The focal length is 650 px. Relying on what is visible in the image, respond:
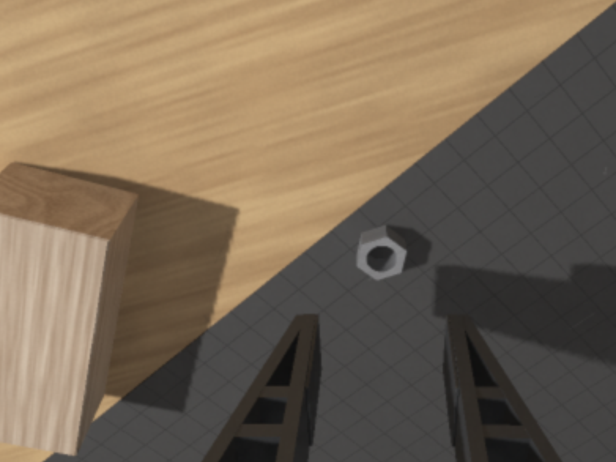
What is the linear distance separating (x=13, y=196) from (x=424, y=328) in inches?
4.77

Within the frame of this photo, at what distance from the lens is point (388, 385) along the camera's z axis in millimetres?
217

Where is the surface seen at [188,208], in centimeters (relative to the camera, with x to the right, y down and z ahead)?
(-3.3, -0.6, 18.8)

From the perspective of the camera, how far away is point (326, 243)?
19.0 centimetres

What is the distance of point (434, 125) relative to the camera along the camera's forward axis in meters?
0.171

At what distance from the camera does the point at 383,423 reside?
0.225m

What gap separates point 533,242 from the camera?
0.609ft

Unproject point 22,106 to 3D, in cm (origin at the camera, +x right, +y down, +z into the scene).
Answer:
(-7.3, -3.2, 17.6)

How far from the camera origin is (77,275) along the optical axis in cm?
17.1

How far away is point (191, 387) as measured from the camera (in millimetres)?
221

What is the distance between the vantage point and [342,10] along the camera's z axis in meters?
0.157
